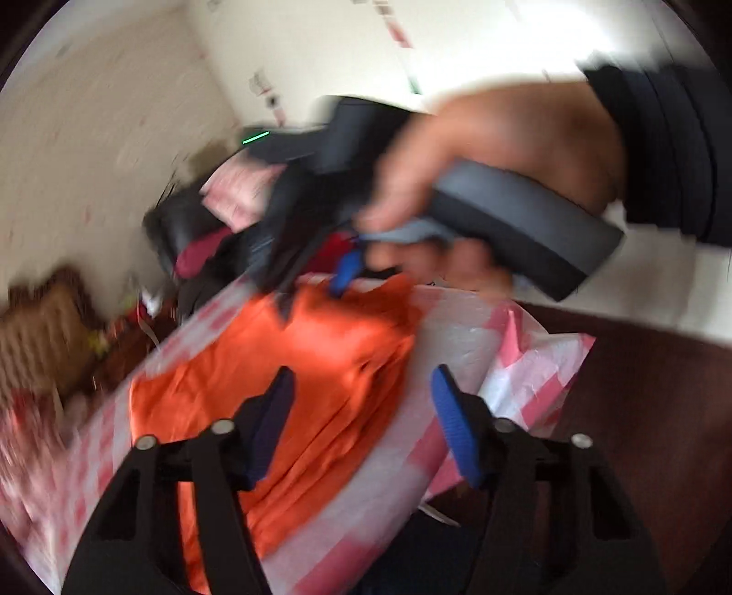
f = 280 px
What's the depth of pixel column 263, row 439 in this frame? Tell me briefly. The estimated depth of pixel column 263, row 439 from the camera is 7.9 cm.
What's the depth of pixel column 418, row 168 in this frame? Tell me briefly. The estimated depth of pixel column 418, row 168 from the camera is 10.6 cm.
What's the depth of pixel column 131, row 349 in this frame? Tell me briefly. The estimated depth of pixel column 131, row 349 from the camera is 86.3 cm.
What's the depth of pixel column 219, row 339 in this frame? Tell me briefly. The estimated depth of pixel column 219, row 339 from the camera is 30.2 cm.
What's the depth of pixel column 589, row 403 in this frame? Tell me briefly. The estimated depth of pixel column 589, row 403 from the camera is 59.1 cm.
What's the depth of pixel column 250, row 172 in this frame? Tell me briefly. The estimated depth of pixel column 250, row 172 from the camera is 84.3 cm.
